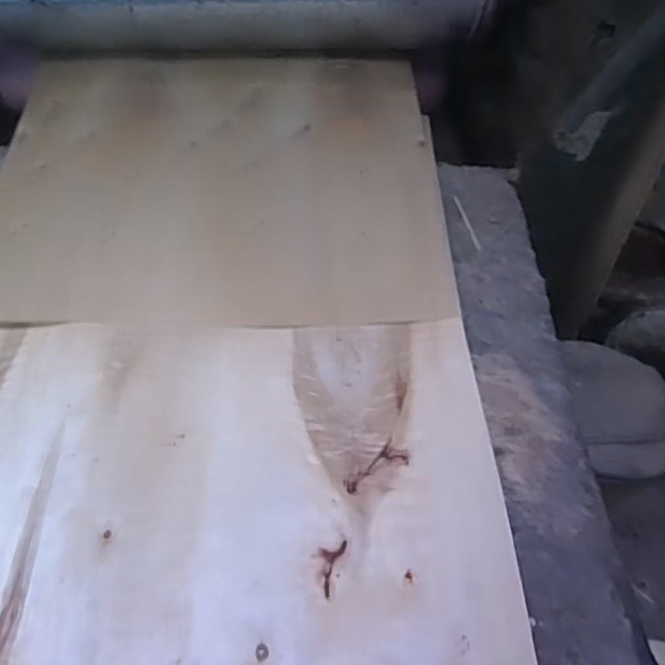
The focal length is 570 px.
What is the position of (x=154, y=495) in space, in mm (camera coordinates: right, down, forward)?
(-230, 210, 688)

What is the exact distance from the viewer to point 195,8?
112.7 centimetres

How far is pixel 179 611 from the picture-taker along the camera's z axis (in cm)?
60.2

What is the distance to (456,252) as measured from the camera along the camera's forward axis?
105.0 centimetres

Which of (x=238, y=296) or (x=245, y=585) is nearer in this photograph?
(x=245, y=585)

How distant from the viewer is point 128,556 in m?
0.634

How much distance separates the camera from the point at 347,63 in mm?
1271

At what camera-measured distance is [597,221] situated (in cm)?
127.0

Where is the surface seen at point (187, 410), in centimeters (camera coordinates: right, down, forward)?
(-20.6, 11.2, 77.3)

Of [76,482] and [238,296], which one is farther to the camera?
[238,296]

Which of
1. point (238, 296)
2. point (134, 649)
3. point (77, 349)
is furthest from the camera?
point (238, 296)

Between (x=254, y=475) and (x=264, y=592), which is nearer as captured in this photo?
(x=264, y=592)

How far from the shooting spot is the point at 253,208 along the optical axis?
40.39 inches

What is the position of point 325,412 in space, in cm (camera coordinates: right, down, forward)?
(-1.6, 11.4, 79.0)

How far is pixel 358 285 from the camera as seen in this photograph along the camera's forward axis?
3.051ft

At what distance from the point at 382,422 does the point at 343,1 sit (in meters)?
0.787

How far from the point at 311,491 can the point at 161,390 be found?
0.259m

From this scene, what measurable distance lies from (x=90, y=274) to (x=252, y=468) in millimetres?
436

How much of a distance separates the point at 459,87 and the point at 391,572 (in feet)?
3.907

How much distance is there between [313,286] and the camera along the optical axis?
0.928 m

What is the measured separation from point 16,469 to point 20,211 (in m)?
0.527

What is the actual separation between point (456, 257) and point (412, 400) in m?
0.343

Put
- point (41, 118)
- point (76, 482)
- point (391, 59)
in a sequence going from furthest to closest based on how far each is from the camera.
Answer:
point (391, 59)
point (41, 118)
point (76, 482)
